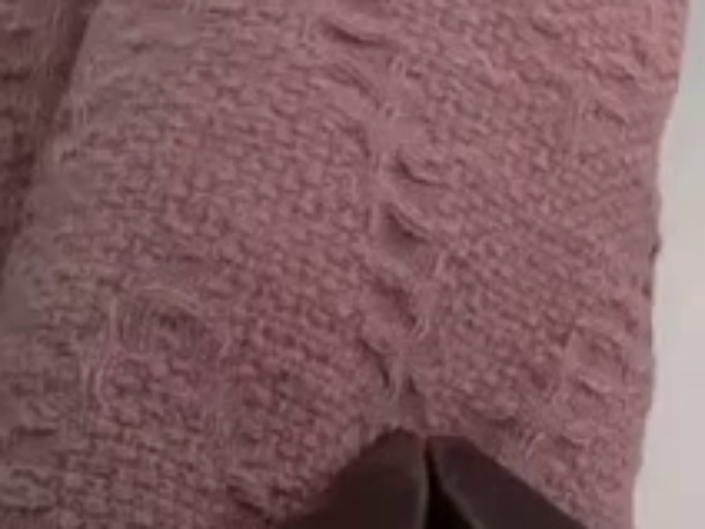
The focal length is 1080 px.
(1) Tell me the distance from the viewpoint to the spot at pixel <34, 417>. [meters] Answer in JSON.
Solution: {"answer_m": 0.11}
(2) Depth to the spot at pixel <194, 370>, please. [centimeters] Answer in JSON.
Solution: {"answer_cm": 11}
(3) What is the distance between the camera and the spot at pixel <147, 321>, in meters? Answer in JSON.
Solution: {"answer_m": 0.11}
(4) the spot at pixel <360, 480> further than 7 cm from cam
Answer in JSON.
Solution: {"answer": true}
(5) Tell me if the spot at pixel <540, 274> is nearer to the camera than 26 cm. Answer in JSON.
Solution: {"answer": true}
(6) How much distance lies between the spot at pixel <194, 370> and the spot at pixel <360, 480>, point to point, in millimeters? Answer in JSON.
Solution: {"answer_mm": 25}
